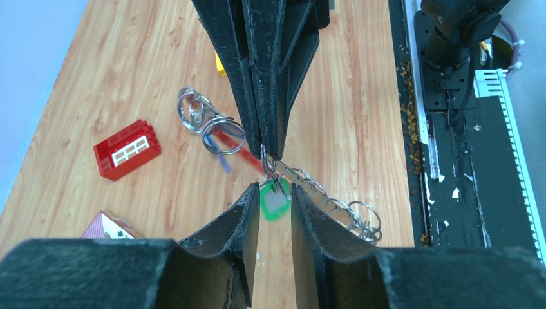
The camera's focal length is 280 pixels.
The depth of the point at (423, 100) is 436 mm.
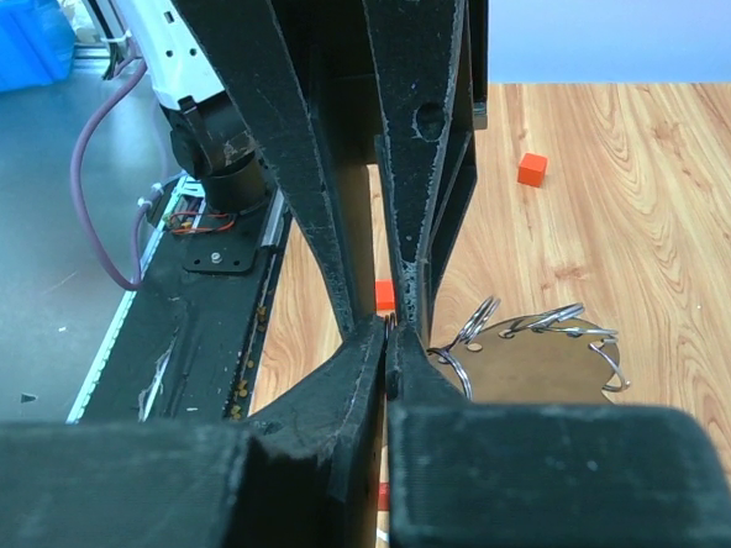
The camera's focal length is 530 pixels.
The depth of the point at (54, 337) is 507 mm.
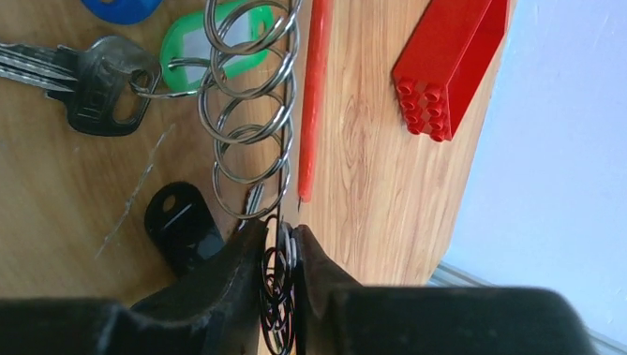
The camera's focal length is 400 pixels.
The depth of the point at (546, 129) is 502 mm.
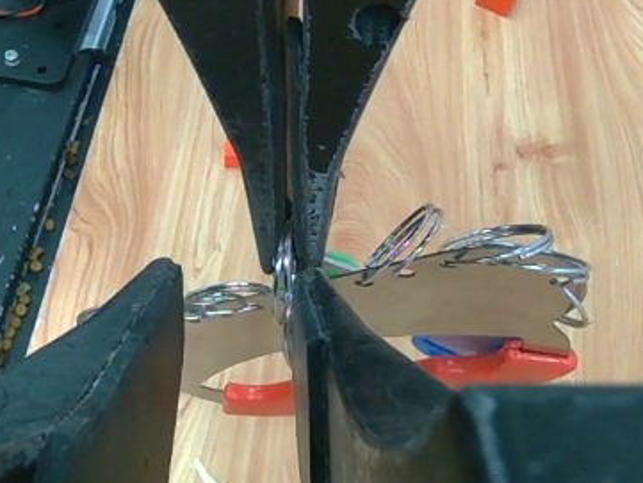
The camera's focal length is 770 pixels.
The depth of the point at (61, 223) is 439 mm.
